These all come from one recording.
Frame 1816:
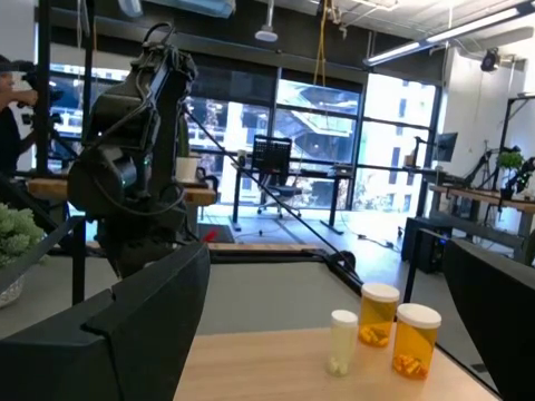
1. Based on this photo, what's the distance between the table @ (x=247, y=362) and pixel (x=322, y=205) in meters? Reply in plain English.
Measured in 3D, the distance from the table @ (x=247, y=362) to pixel (x=322, y=205) is 3.89 m.
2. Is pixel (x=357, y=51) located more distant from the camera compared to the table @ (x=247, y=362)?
yes
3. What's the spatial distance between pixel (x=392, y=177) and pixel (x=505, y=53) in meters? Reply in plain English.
Pixel (x=392, y=177) and pixel (x=505, y=53) are 1.95 m apart.
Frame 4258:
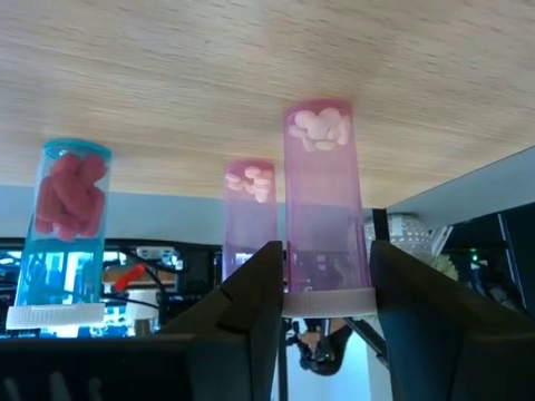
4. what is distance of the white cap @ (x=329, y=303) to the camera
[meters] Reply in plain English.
Along the camera's viewing axis, the white cap @ (x=329, y=303) is 0.09 m out.
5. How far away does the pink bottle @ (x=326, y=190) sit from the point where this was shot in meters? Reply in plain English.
The pink bottle @ (x=326, y=190) lies at roughly 0.10 m from the camera.
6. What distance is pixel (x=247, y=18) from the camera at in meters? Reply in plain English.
Pixel (x=247, y=18) has a depth from the camera of 0.08 m.
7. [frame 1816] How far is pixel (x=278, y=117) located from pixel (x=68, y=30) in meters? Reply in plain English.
distance from pixel (x=278, y=117) to pixel (x=68, y=30) is roughly 2.17 m
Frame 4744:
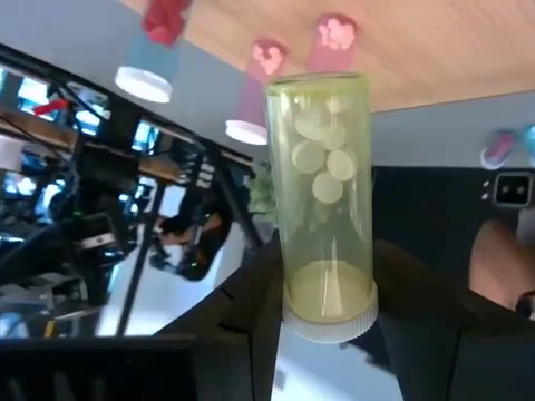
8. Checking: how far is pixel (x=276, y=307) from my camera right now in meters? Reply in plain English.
Pixel (x=276, y=307) has a depth from the camera of 0.08 m.
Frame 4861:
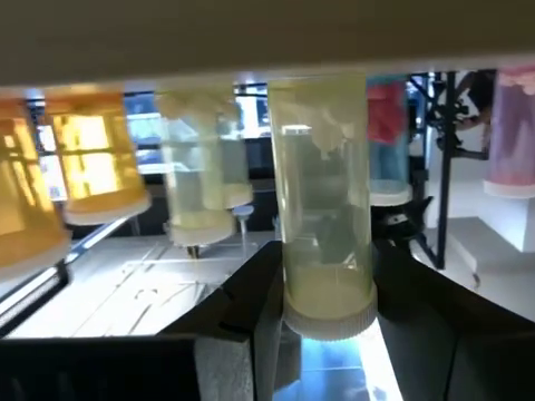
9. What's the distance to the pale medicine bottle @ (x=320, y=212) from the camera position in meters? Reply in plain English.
The distance between the lens and the pale medicine bottle @ (x=320, y=212) is 0.09 m.
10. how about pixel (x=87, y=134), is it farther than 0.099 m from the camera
yes
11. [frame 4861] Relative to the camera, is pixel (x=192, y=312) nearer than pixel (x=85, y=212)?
yes
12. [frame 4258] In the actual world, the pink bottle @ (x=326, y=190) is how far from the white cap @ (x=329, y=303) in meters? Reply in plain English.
The pink bottle @ (x=326, y=190) and the white cap @ (x=329, y=303) are 0.03 m apart.
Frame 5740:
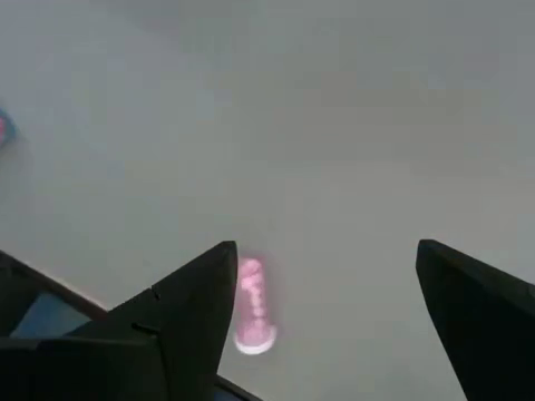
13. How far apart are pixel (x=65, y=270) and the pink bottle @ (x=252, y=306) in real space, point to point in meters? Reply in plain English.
The distance of pixel (x=65, y=270) from the pink bottle @ (x=252, y=306) is about 0.16 m.
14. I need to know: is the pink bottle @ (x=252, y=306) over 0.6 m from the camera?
no
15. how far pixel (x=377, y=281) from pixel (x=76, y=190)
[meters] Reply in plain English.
In the real scene, pixel (x=377, y=281) and pixel (x=76, y=190) are separated by 0.21 m, point to point.
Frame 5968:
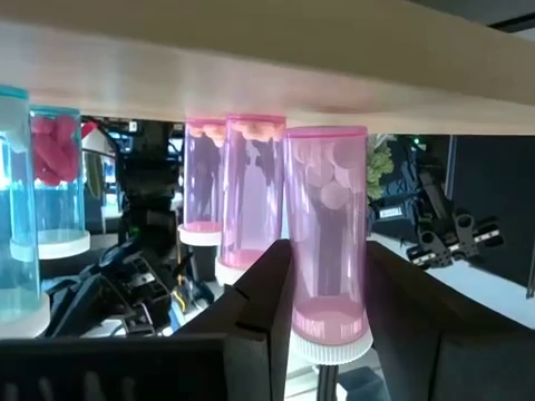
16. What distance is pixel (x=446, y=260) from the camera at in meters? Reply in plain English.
From where the picture was taken, pixel (x=446, y=260) is about 0.71 m away.
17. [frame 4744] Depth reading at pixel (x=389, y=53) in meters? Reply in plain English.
The distance from the camera to pixel (x=389, y=53) is 0.20 m.
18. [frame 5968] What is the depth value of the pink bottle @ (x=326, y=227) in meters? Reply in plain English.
The photo places the pink bottle @ (x=326, y=227) at a depth of 0.09 m.
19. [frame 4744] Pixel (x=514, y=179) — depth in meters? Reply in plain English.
From the lens, pixel (x=514, y=179) is about 0.45 m away.
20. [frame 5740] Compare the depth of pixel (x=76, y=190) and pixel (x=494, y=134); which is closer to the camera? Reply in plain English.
Of pixel (x=76, y=190) and pixel (x=494, y=134), the one in front from the camera's view is pixel (x=494, y=134).
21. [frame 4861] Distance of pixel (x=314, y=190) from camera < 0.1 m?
yes
